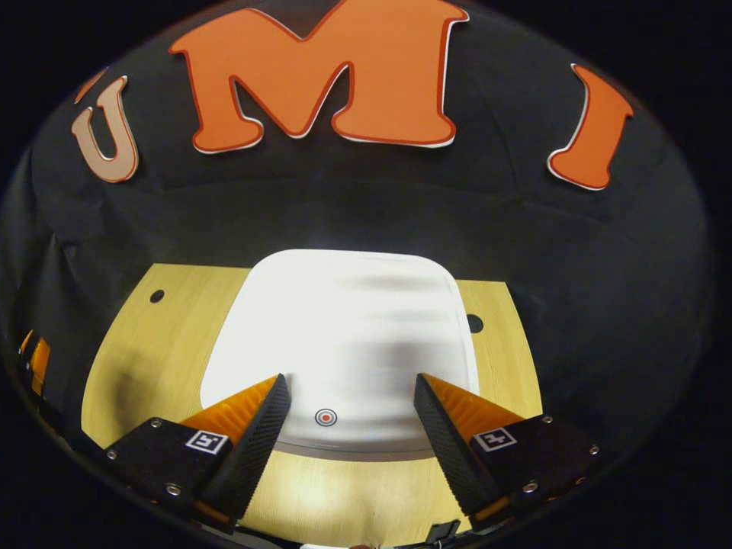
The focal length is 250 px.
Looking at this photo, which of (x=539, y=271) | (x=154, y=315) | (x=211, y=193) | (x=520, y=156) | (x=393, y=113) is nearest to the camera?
(x=393, y=113)

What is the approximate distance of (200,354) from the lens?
31.2 centimetres

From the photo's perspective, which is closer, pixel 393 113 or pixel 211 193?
pixel 393 113

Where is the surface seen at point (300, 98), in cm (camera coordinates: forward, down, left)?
(19.1, -21.7, 6.5)

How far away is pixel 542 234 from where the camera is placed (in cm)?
36.0

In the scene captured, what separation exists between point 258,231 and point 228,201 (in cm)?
8.3

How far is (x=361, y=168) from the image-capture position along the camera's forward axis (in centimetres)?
28.7

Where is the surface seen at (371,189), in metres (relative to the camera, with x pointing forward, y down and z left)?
(0.317, -0.132, -0.009)

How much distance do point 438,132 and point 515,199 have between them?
0.172 m

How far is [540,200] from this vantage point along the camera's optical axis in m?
0.295

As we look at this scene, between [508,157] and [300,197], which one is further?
[300,197]

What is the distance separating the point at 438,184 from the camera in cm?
30.2

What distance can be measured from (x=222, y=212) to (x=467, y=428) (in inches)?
16.86

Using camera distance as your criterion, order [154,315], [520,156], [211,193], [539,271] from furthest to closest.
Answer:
[539,271], [154,315], [211,193], [520,156]

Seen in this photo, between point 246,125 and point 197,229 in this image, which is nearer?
point 246,125

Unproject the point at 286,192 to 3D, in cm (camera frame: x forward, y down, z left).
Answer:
(31.9, -13.4, 11.2)

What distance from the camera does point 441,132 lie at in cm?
22.6

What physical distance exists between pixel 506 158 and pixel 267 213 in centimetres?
36.2

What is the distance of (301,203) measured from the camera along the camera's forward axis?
0.339 metres

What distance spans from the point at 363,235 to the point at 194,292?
1.188 feet

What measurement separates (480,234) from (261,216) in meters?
0.368

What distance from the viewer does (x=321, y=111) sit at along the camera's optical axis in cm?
21.1

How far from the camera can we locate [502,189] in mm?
294
